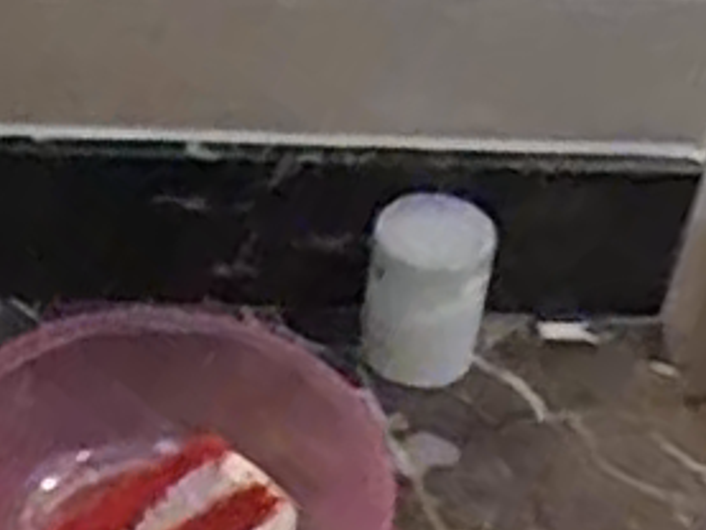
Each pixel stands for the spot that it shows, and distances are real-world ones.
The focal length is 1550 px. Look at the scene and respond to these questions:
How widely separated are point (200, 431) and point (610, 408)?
0.707 feet

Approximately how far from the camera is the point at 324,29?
72.2cm

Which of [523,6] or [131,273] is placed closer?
[523,6]

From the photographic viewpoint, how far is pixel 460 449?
75.9 centimetres

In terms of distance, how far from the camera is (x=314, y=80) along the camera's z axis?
0.74 meters

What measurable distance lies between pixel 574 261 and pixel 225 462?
0.23m

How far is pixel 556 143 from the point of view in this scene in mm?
777

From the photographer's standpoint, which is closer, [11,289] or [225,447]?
[225,447]

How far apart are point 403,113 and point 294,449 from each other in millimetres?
171

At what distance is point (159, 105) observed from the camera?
2.445 ft

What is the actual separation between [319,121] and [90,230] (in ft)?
0.43

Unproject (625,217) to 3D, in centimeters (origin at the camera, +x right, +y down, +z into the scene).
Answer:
(13.9, -2.4, 81.2)

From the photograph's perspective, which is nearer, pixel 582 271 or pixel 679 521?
pixel 679 521

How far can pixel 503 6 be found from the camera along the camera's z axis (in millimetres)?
720

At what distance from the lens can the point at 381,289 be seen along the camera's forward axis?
2.529ft

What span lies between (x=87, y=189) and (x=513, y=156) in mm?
212

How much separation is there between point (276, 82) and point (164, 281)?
0.13 meters

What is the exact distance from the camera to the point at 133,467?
2.242ft

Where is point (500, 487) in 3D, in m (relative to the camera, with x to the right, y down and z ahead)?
(0.070, 0.107, 0.748)

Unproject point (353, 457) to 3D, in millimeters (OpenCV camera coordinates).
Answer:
(0, 88, 705)

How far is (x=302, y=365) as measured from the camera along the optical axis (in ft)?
2.30
